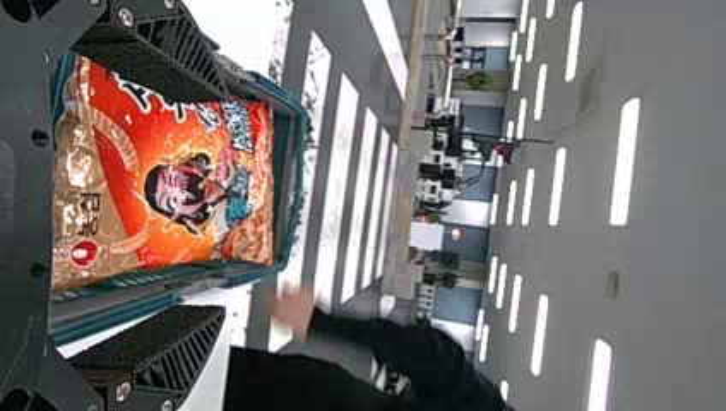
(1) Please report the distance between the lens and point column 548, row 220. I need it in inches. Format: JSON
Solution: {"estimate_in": 252.9}
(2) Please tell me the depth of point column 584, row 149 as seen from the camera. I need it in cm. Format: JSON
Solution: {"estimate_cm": 499.3}
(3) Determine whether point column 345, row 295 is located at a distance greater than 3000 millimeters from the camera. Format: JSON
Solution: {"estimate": true}
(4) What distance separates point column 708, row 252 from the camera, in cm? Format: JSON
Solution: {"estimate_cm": 237.7}
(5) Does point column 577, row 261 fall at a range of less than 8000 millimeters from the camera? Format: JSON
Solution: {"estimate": true}
